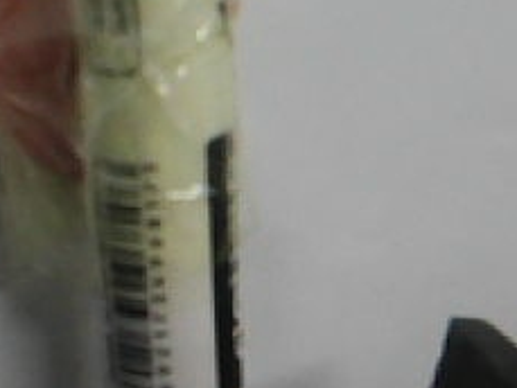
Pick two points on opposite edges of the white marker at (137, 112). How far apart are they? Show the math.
Physical size: about 1.5 cm
Opposite edges: (84, 116), (232, 107)
Size in the image = sqrt((232 - 84)^2 + (116 - 107)^2) = 148 px
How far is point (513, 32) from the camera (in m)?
0.142
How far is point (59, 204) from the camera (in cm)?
12.1
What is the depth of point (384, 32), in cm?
13.5
